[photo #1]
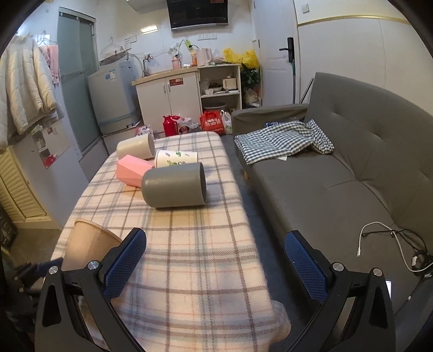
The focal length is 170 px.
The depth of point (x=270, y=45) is 128.2 cm.
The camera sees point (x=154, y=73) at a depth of 172.1 cm.
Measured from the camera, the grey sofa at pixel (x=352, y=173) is 61.6 cm away.
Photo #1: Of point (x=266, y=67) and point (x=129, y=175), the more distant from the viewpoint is point (x=266, y=67).
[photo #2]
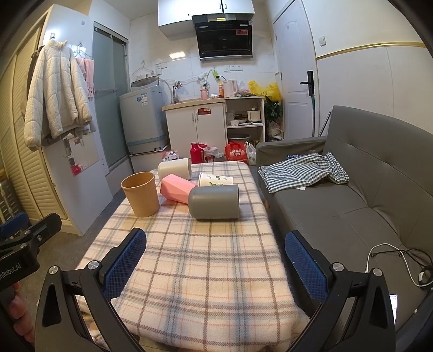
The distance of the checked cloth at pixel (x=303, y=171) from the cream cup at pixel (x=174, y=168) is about 71.5 cm.
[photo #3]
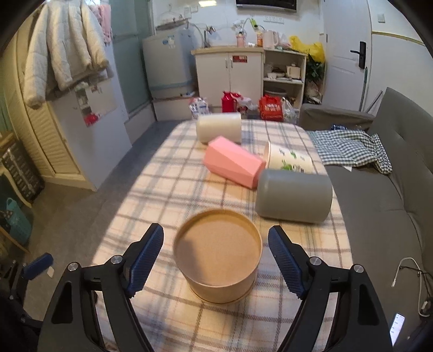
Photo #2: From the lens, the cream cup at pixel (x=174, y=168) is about 50.2 cm away.
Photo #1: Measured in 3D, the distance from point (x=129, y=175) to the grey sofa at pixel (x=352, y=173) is 89.4 cm.
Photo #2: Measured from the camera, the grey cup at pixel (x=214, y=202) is 32.2 cm away.
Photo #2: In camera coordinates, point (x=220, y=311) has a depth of 17.2 cm.
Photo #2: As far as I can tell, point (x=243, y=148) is 188.6 cm from the camera.
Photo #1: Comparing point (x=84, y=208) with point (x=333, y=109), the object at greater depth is point (x=333, y=109).
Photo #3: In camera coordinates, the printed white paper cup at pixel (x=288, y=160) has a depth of 24.6 cm.
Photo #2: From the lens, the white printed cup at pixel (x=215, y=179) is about 39.4 cm away.
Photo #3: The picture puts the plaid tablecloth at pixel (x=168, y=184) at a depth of 30.3 cm.
